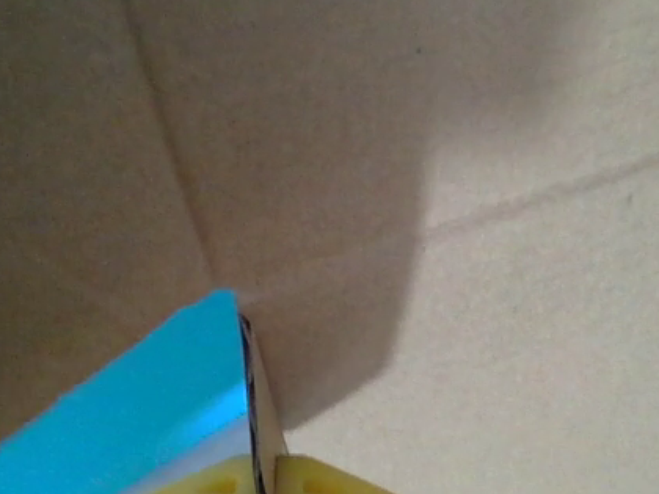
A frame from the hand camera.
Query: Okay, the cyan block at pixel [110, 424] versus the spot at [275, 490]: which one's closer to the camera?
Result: spot at [275, 490]
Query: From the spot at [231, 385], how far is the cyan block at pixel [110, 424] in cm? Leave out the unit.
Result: 5.6
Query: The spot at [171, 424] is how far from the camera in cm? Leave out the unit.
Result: 26.8
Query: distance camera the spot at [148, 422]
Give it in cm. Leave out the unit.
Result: 26.6
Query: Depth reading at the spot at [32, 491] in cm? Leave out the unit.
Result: 25.0
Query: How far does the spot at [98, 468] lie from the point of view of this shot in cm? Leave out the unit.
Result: 25.8
